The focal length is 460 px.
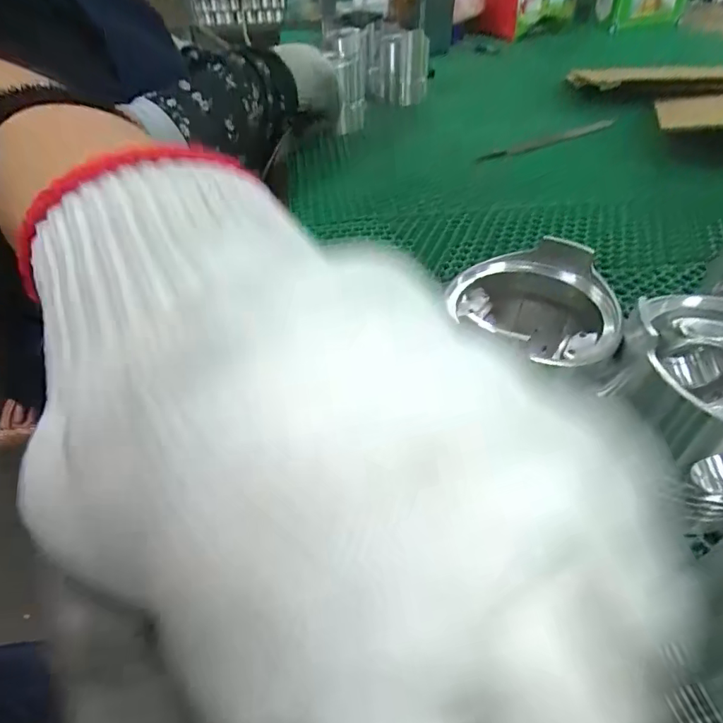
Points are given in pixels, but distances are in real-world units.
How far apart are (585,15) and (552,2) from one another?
14.6cm

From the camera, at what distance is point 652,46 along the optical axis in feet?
3.66

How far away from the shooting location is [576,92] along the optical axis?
676mm

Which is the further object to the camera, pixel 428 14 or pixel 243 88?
pixel 428 14

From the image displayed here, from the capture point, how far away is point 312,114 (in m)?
0.53

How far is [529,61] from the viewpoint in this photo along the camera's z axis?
3.102 ft

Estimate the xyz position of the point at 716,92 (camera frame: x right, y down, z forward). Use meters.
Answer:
(0.478, -0.361, 0.624)

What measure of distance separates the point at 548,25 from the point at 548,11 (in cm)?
2.5

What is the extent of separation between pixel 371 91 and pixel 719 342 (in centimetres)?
65.9

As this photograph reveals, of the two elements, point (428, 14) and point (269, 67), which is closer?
point (269, 67)

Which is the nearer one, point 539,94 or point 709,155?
point 709,155

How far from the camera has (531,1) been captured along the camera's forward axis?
101.6 centimetres

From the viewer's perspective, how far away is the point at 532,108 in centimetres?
95.9

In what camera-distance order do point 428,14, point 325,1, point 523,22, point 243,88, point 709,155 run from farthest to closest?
point 325,1 → point 523,22 → point 428,14 → point 709,155 → point 243,88

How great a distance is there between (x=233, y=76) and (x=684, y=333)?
41.0 cm

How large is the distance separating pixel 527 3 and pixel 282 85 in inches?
34.32

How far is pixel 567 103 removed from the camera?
0.69 meters

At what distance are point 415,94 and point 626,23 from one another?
713 millimetres

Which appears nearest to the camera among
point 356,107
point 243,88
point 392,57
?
point 243,88

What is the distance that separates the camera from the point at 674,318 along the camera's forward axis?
0.750 ft

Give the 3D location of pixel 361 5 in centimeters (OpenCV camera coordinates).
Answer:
(-0.1, -94.8, 123.7)

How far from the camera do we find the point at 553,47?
3.219ft

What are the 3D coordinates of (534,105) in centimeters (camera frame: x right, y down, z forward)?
(35.9, -53.0, 96.2)
